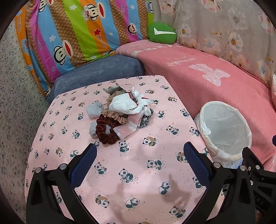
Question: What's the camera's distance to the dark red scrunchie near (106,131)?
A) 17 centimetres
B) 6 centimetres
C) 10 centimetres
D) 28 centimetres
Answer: D

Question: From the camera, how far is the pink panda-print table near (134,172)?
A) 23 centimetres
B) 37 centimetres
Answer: A

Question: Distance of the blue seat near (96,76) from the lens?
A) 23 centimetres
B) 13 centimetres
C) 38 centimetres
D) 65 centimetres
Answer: D

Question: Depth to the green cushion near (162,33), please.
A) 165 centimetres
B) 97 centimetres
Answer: B

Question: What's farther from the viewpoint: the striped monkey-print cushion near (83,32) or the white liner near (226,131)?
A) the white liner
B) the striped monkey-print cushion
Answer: B

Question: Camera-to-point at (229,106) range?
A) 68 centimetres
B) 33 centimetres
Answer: B

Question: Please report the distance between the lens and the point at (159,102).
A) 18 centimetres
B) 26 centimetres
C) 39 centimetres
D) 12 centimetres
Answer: C

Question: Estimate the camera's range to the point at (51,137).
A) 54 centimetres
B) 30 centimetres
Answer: B

